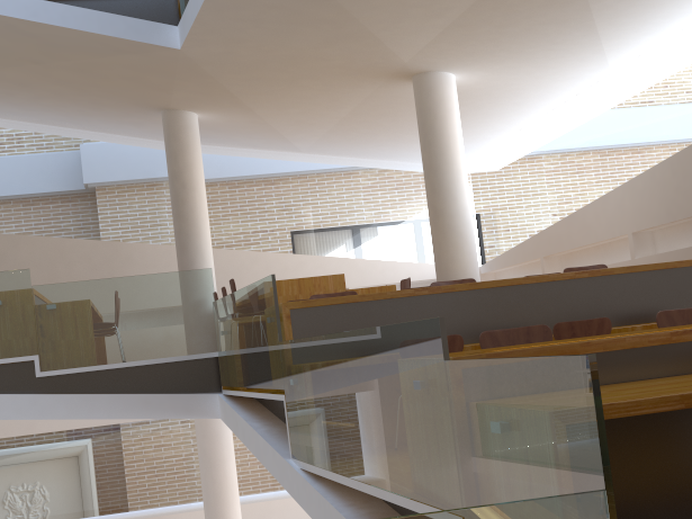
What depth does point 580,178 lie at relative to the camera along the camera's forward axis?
36.9ft

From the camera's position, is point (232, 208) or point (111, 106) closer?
point (111, 106)

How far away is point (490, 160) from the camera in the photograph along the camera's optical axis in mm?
13865

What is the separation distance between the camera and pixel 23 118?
523 inches

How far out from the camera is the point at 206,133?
13.1 metres

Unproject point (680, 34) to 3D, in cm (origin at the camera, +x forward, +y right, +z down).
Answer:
(896, 292, -197)

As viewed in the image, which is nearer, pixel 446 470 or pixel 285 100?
pixel 446 470

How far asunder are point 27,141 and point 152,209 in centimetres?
191

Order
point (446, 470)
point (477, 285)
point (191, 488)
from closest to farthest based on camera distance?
point (446, 470), point (477, 285), point (191, 488)

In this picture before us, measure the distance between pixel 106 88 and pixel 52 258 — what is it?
9.99ft

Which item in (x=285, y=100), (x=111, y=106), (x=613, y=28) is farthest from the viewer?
(x=111, y=106)

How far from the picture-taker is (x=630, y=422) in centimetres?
393

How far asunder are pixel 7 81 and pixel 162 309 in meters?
4.00

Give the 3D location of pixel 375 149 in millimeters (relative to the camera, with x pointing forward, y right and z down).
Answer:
(13632, 392, -1494)

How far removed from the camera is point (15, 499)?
12918 mm

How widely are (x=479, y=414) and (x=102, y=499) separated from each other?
10619 mm

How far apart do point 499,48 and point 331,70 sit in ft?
5.54

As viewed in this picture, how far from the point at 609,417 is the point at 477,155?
10988mm

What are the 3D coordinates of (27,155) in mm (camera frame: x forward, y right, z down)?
(13424, -4322, -1405)

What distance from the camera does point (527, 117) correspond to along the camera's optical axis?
1182 cm

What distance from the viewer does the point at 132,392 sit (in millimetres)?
9068

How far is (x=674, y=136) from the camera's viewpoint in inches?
367

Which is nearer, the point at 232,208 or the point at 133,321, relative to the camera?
the point at 133,321
